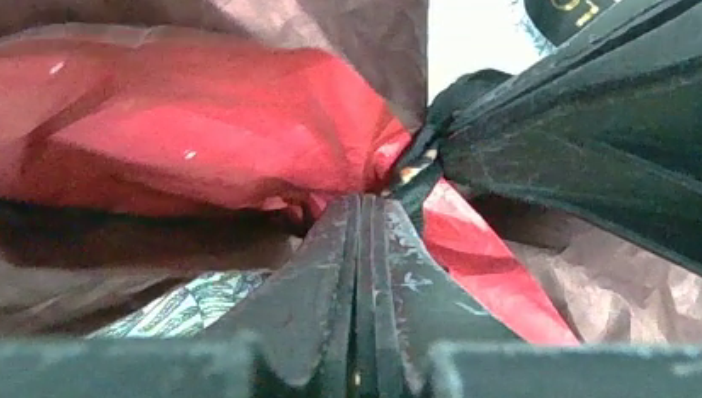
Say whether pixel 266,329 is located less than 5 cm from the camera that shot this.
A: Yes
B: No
B
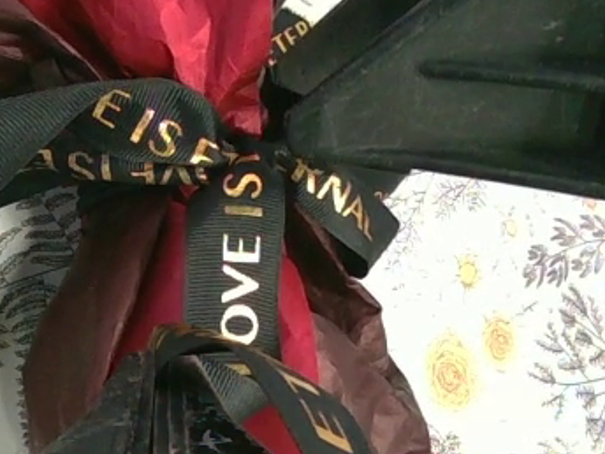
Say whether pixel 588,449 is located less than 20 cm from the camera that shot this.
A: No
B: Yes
A
